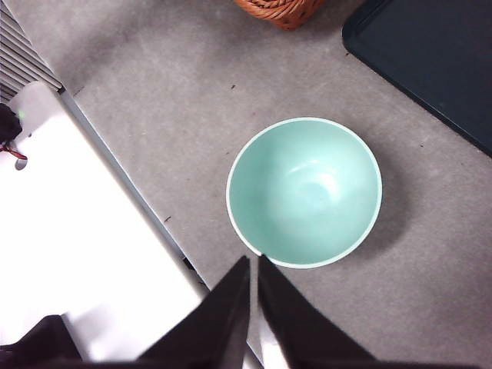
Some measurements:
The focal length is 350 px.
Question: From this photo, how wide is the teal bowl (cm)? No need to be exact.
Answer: 12cm

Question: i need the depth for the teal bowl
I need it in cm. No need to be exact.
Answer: 32cm

